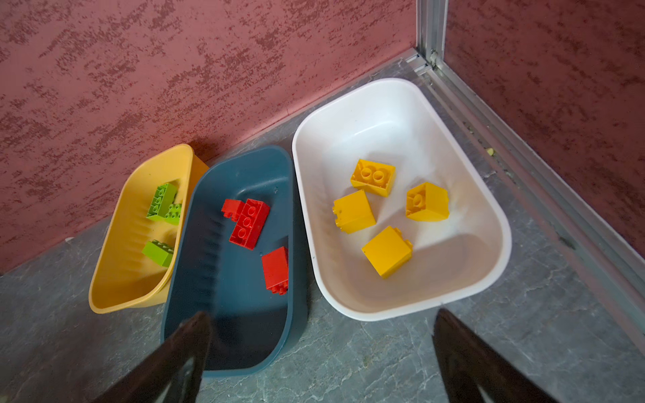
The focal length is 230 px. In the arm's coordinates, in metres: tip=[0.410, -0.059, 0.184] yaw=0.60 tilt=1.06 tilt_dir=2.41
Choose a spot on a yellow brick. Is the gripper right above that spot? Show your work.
Yellow brick: at (388, 251)
Going straight down, the gripper lands at: (380, 334)
Error right in the picture ~ 0.023 m
Error up in the picture ~ 0.067 m
Picture right, in the arm's axes = (cos(yaw), sin(yaw)) = (cos(0.60), sin(0.60)) = (0.825, 0.565)
Picture up, in the arm's axes = (-sin(yaw), cos(yaw)) = (-0.565, 0.825)
Move = error right * picture right + error up * picture up = 0.023 * (0.825, 0.565) + 0.067 * (-0.565, 0.825) = (-0.019, 0.068) m
Target = tip + move = (0.410, -0.059) + (-0.019, 0.068) = (0.391, 0.009) m
Distance to move = sqrt((-0.019)**2 + 0.068**2) = 0.071 m
Lined up (within 0.02 m)? 0.071 >= 0.02, so no
